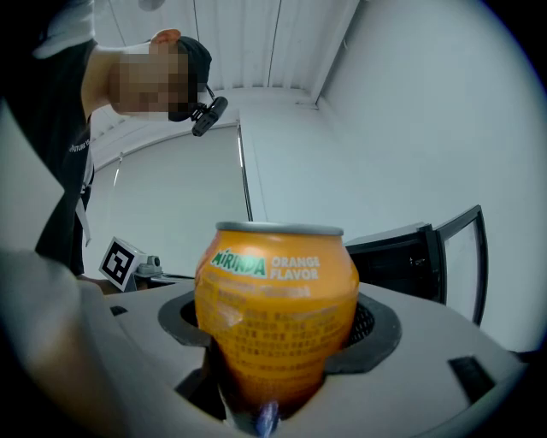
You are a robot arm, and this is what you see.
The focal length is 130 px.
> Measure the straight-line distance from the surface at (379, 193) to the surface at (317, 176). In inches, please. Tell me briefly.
About 22.6 inches apart.
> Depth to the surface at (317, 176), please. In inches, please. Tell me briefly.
Estimated at 42.4 inches.
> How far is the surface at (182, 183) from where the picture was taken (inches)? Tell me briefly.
Approximately 44.6 inches.
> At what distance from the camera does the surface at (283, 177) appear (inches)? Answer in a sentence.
The depth is 41.0 inches.
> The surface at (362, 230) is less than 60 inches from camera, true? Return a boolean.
True
